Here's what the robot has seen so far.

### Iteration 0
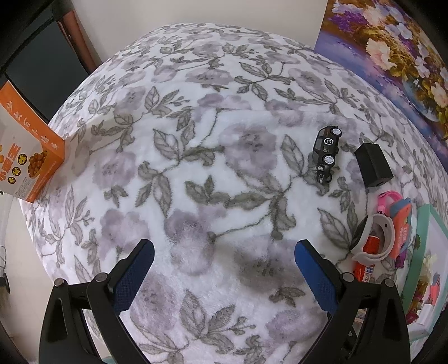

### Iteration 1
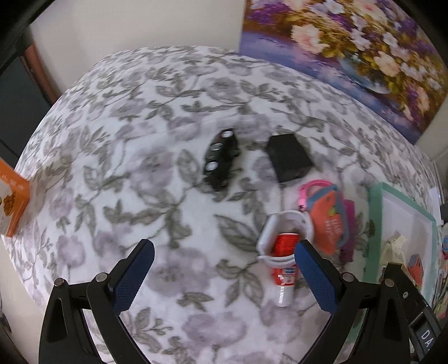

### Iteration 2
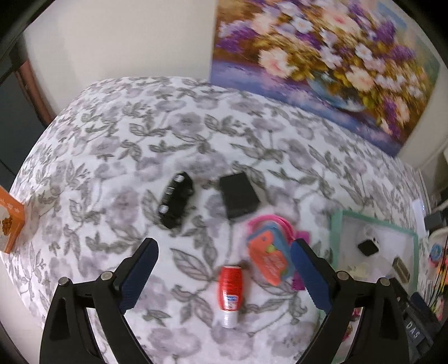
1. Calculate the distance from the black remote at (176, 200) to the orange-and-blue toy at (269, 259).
The actual distance between the black remote at (176, 200) and the orange-and-blue toy at (269, 259) is close to 0.127 metres.
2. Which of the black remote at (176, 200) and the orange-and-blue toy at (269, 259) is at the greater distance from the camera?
In this photo, of the black remote at (176, 200) and the orange-and-blue toy at (269, 259), the more distant one is the black remote.
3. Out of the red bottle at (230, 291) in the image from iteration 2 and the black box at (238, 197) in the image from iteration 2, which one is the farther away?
Checking the red bottle at (230, 291) in the image from iteration 2 against the black box at (238, 197) in the image from iteration 2, the farther from the camera turns out to be the black box.
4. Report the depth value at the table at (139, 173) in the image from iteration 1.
The table at (139, 173) in the image from iteration 1 is at a depth of 0.194 metres.
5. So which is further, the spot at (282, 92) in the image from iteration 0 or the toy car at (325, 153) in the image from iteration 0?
Ranking the spot at (282, 92) in the image from iteration 0 and the toy car at (325, 153) in the image from iteration 0 by depth, the farther comes out as the spot at (282, 92) in the image from iteration 0.
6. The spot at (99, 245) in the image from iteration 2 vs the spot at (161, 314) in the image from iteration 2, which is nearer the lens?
Of the spot at (161, 314) in the image from iteration 2 and the spot at (99, 245) in the image from iteration 2, the one nearer the lens is the spot at (161, 314) in the image from iteration 2.
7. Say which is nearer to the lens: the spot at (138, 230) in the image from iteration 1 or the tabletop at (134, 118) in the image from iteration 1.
Between the spot at (138, 230) in the image from iteration 1 and the tabletop at (134, 118) in the image from iteration 1, the lens is nearest to the spot at (138, 230) in the image from iteration 1.
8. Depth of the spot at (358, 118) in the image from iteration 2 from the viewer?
The distance from the camera to the spot at (358, 118) in the image from iteration 2 is 0.305 metres.
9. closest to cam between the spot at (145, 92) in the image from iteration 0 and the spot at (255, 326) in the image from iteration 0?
Looking at the spot at (145, 92) in the image from iteration 0 and the spot at (255, 326) in the image from iteration 0, what sits nearer the lens is the spot at (255, 326) in the image from iteration 0.
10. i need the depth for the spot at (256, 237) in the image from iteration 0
The camera depth at the spot at (256, 237) in the image from iteration 0 is 0.154 metres.
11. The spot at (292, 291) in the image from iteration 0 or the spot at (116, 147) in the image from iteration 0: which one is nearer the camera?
Comparing the spot at (292, 291) in the image from iteration 0 with the spot at (116, 147) in the image from iteration 0, the nearer to the camera is the spot at (292, 291) in the image from iteration 0.
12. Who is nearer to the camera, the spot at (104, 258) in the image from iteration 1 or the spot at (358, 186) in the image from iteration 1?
Between the spot at (104, 258) in the image from iteration 1 and the spot at (358, 186) in the image from iteration 1, the one closer to the camera is the spot at (104, 258) in the image from iteration 1.
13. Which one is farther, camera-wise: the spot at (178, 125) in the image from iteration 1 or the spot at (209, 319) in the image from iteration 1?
When the spot at (178, 125) in the image from iteration 1 and the spot at (209, 319) in the image from iteration 1 are compared by camera distance, the farther is the spot at (178, 125) in the image from iteration 1.
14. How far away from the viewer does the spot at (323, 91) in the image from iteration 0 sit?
The image puts the spot at (323, 91) in the image from iteration 0 at a depth of 0.213 metres.
